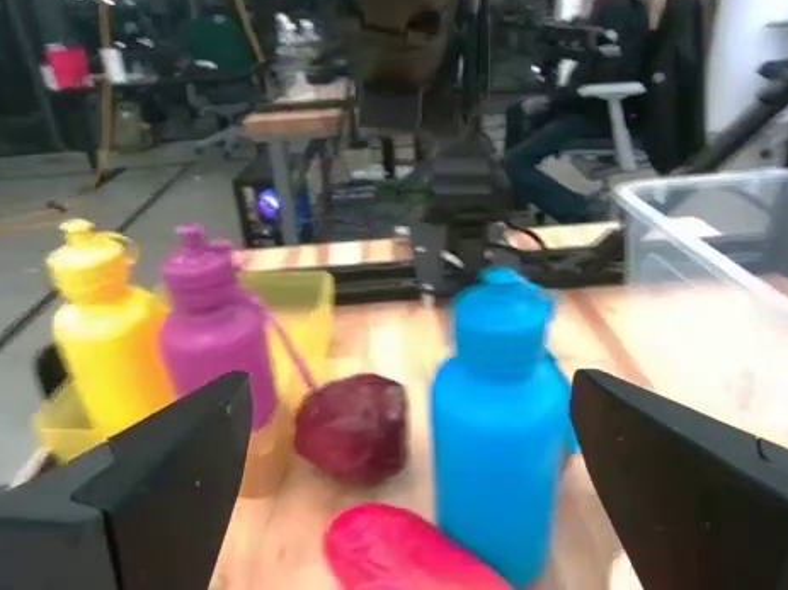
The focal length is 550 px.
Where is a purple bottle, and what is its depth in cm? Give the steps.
Pixel: (215, 327)
Endpoints: (164, 331), (269, 322)
Span in the image = √((269 − 164)² + (331 − 322)²) = 105 px
Physical span ≈ 6.9 cm
Depth = focal length × physical span / span in the image = 550 × 6.9 / 105 = 36.1 cm
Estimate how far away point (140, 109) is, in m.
4.66
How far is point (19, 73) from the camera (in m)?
4.43
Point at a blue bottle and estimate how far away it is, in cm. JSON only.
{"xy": [501, 412], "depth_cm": 26.3}
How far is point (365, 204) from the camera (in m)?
2.94
